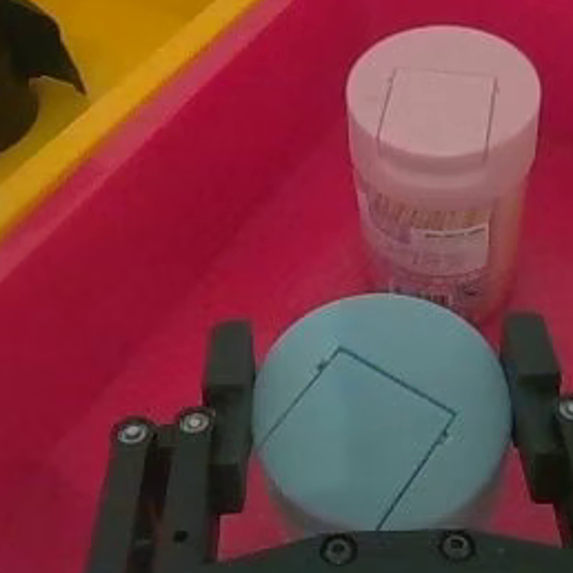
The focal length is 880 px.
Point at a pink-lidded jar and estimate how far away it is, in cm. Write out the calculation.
Pixel: (440, 101)
Opposite edges: (356, 174), (527, 174)
Span in pixels = 527 - 356 = 171 px
Actual span ~ 4.4 cm
Depth = focal length * actual span / span in pixels = 880 * 4.4 / 171 = 22.6 cm
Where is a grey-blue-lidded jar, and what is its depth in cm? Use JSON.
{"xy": [380, 418], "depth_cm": 15.4}
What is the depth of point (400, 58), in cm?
23.4
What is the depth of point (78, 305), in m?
0.235
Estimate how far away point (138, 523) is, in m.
0.127
